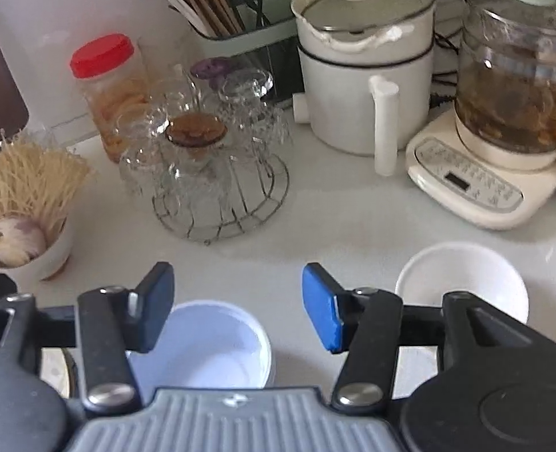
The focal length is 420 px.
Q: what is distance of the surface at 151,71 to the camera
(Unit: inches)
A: In camera coordinates, the surface at 151,71 has a depth of 21.2 inches.
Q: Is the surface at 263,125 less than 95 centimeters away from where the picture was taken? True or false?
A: True
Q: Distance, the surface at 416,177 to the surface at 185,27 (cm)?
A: From the surface at 416,177 to the surface at 185,27 it is 39.1 centimeters.
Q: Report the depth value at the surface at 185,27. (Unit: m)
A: The estimated depth of the surface at 185,27 from the camera is 0.558 meters.
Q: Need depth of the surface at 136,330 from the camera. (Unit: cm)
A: In camera coordinates, the surface at 136,330 has a depth of 9.6 centimeters.
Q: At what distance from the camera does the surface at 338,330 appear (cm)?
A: Relative to the camera, the surface at 338,330 sits at a depth of 9.9 centimeters.
